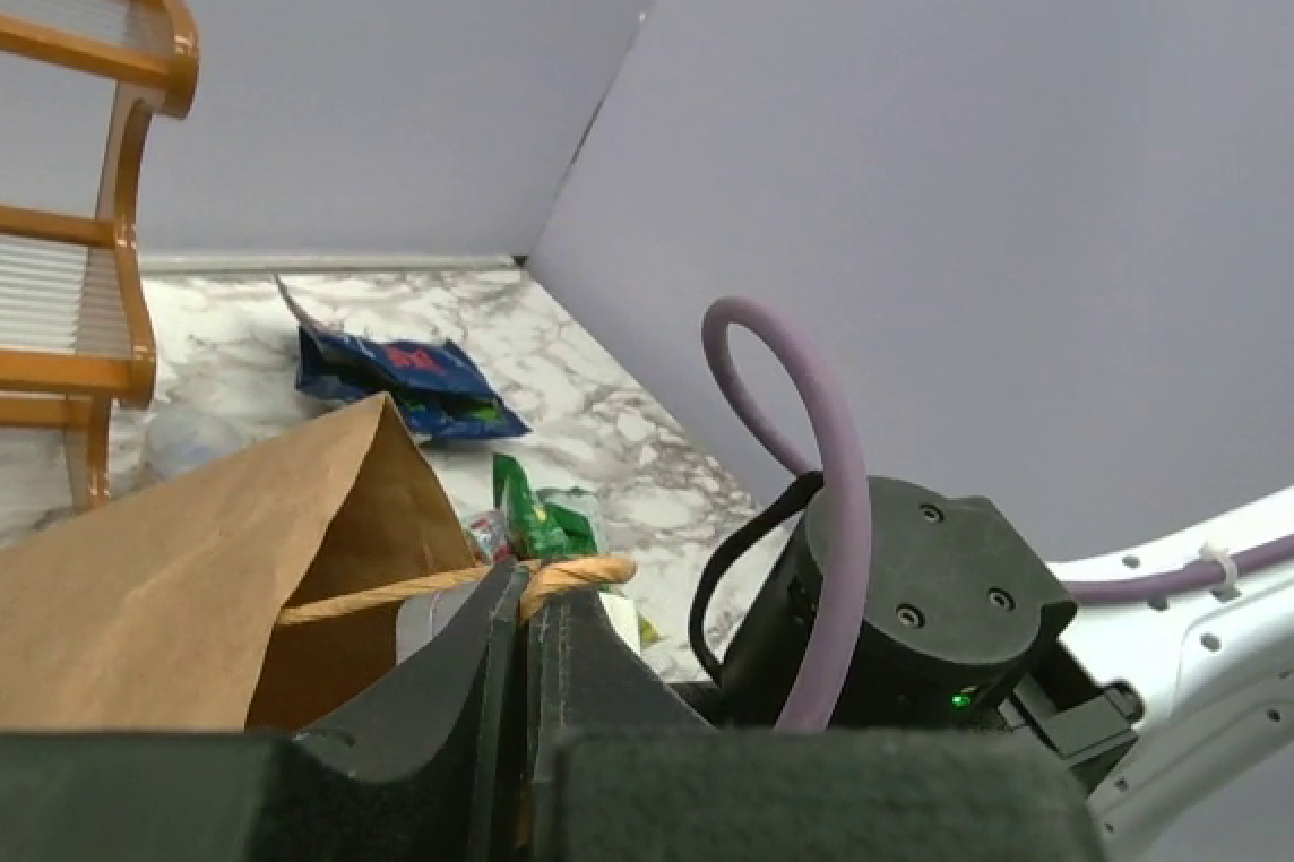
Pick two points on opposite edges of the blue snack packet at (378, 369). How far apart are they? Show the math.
Real span ≈ 19.0 cm
Endpoints: (299, 342), (522, 419)
Span in the image = √((522 - 299)² + (419 - 342)²) = 236 px
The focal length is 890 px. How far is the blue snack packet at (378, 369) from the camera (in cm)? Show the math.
Depth = focal length · real span / span in the image = 890 · 19.0 / 236 = 71.7 cm
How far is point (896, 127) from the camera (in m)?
0.810
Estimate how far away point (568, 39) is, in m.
0.917
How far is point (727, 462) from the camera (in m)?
0.958
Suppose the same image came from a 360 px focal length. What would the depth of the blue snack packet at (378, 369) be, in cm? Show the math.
Depth = focal length · real span / span in the image = 360 · 19.0 / 236 = 29.0 cm
